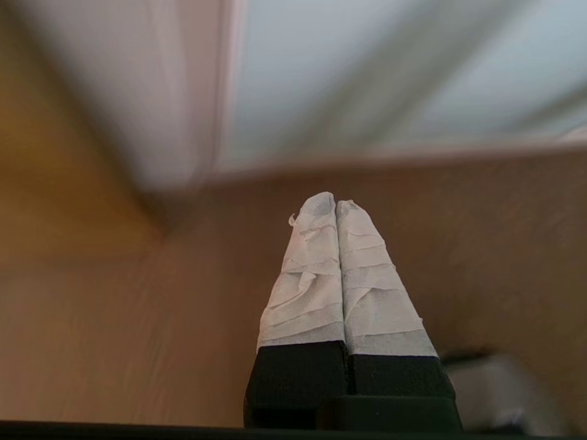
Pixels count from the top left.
The direct distance between the surface at x=561, y=145 and the surface at x=438, y=127 works out to 467mm.
Checking the sliding wardrobe door located at x=391, y=79 against the surface at x=438, y=127, the farther from the camera turns out to be the surface at x=438, y=127.
Seen from the camera, the surface at x=18, y=326 lies at a depth of 749mm.
Straight-line distance, the sliding wardrobe door located at x=391, y=79 to the surface at x=547, y=22: 197mm.
Judging by eye, the surface at x=528, y=359 is 970mm from the camera.
The surface at x=561, y=145 is at a depth of 1022mm.
